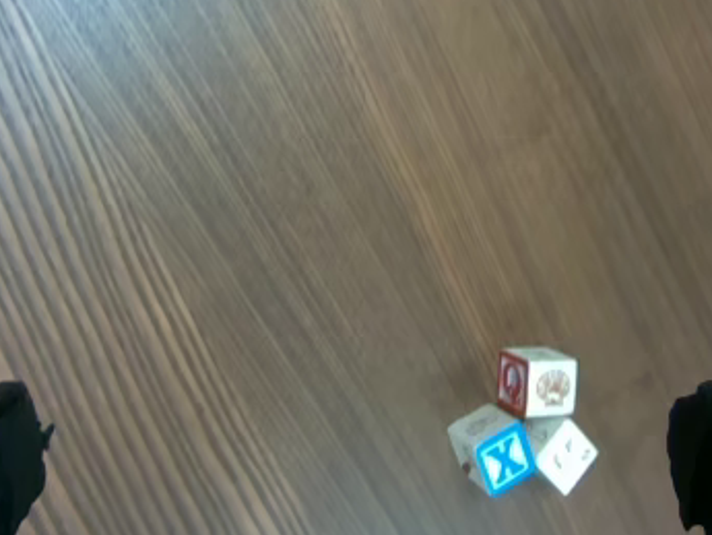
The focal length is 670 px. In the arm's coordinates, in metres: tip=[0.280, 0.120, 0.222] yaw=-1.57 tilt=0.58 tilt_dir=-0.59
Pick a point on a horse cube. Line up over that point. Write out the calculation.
Horse cube: pixel (492, 445)
Where the gripper would land: (192, 259)
Offset right in the picture: about 0.146 m
Offset up in the picture: about -0.096 m
Picture right, in the arm's axes = (cos(yaw), sin(yaw)) = (cos(-1.57), sin(-1.57)) = (0.001, -1.000)
Picture up, in the arm's axes = (-sin(yaw), cos(yaw)) = (1.000, 0.001)
Move = offset right * picture right + offset up * picture up = 0.146 * (0.001, -1.000) + (-0.096) * (1.000, 0.001) = (-0.096, -0.146) m
Target = tip + move = (0.280, 0.120) + (-0.096, -0.146) = (0.184, -0.026) m
Length of the move = sqrt((-0.096)^2 + (-0.146)^2) = 0.175 m
Lined up before the move (within 0.02 m)? 0.175 >= 0.02, so no
